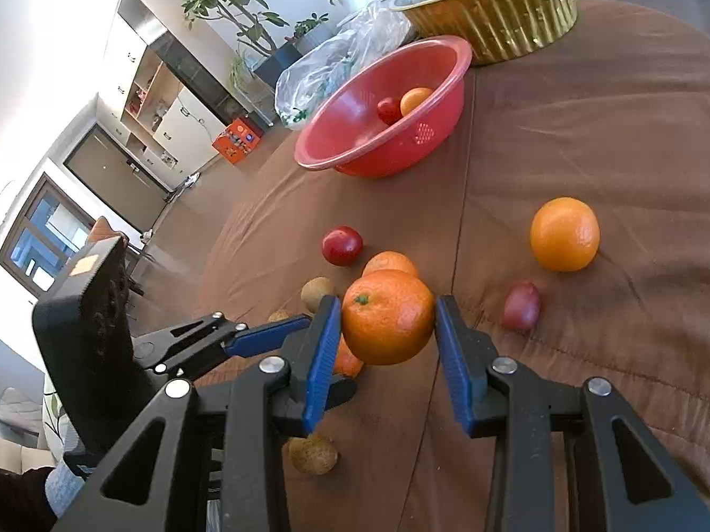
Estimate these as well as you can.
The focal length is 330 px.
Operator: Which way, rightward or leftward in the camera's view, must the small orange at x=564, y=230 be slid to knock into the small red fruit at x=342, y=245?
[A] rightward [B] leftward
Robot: B
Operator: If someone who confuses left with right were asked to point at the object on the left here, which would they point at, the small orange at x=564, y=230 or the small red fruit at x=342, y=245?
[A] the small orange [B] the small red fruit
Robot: A
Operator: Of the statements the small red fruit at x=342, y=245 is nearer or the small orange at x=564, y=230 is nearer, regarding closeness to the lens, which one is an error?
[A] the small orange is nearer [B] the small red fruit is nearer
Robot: B
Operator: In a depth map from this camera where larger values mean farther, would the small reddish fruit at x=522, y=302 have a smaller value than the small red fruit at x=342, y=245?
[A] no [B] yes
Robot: B
